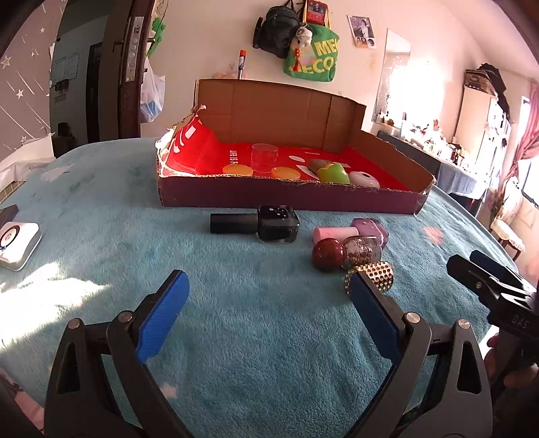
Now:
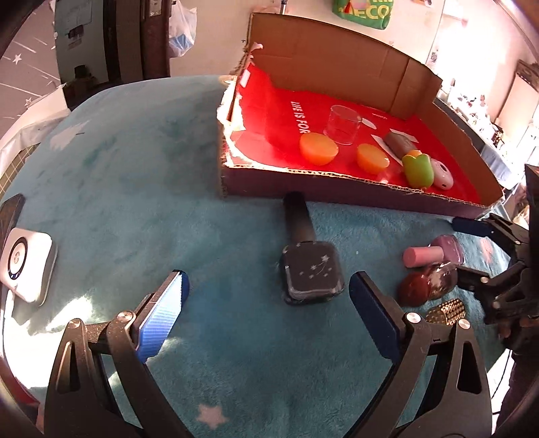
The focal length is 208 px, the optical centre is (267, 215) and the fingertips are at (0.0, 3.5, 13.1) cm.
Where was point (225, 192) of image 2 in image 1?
[162, 200]
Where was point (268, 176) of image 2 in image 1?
[187, 182]
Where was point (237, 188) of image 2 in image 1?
[169, 196]
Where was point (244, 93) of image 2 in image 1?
[187, 142]
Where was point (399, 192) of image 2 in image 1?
[291, 184]
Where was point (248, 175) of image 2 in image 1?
[173, 182]
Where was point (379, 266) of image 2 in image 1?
[290, 248]
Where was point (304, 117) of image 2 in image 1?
[237, 159]
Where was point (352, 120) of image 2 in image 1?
[268, 151]
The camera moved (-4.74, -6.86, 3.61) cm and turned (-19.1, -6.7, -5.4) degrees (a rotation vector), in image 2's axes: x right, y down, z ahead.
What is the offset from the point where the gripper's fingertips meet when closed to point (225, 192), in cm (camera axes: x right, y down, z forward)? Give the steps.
Same point in image 1: (162, 200)
Lens distortion: small
With the camera's turn undone = (162, 200) rotated by (19.1, 6.7, 5.4) degrees = (188, 119)
Shift in y = 119 - 192 = -73 px
Pixels from centre = 119 - 215 = -96 px
Depth = (focal length × move down - pixels from centre × move ahead) / shift = (208 × (-6.86) - (-96) × 3.61) / (-73) = (-1426.88 - (-346.56)) / (-73) = -1080.32 / (-73) = 14.8 cm
Right of the camera = (x - centre x) × depth / focal length = (225 - 267) × 14.8 / 208 = -3.0 cm
Down from the camera = (y - centre y) × depth / focal length = (192 - 215) × 14.8 / 208 = -1.6 cm
Offset = (right, down, depth) - fingertips = (-3.0, -1.6, 14.8) - (0.0, 3.5, 13.1) = (-3.0, -5.1, 1.7) cm
Would the fingertips close on that exact spot? no
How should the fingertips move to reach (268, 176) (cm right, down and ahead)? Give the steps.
Same point in image 1: (187, 182)
Lens distortion: small
With the camera's turn undone = (187, 182) rotated by (19.1, 6.7, 5.4) degrees = (213, 100)
Shift in y = 100 - 176 = -76 px
Pixels from centre = 100 - 215 = -115 px
Depth = (focal length × move down - pixels from centre × move ahead) / shift = (208 × (-6.86) - (-115) × 3.61) / (-76) = (-1426.88 - (-415.15)) / (-76) = -1011.73 / (-76) = 13.3 cm
Right of the camera = (x - centre x) × depth / focal length = (268 - 267) × 13.3 / 208 = 0.1 cm
Down from the camera = (y - centre y) × depth / focal length = (176 - 215) × 13.3 / 208 = -2.5 cm
Offset = (right, down, depth) - fingertips = (0.1, -2.5, 13.3) - (0.0, 3.5, 13.1) = (0.1, -6.0, 0.2) cm
Would the fingertips close on that exact spot? no
